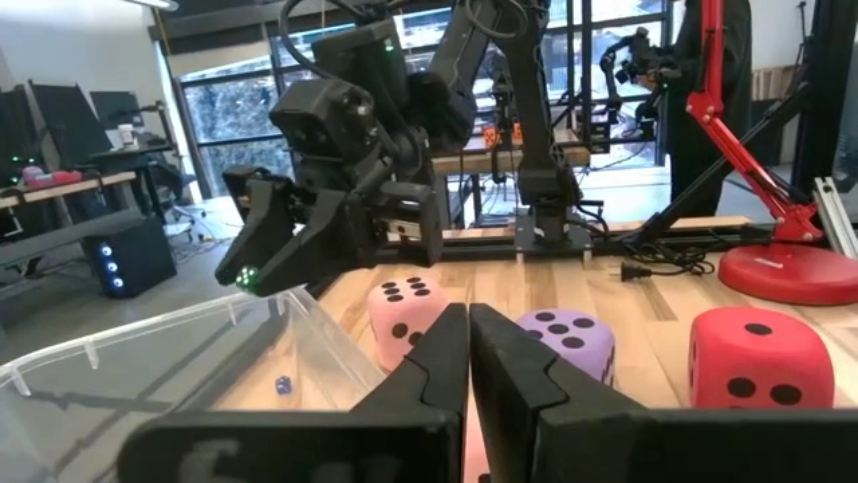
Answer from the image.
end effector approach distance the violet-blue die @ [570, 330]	21.5 cm
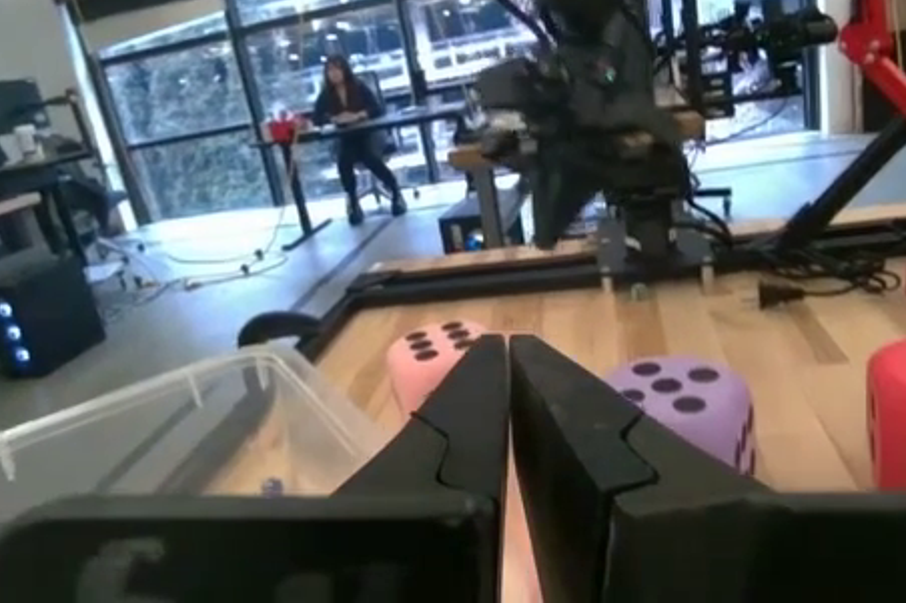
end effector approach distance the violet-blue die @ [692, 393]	21.0 cm
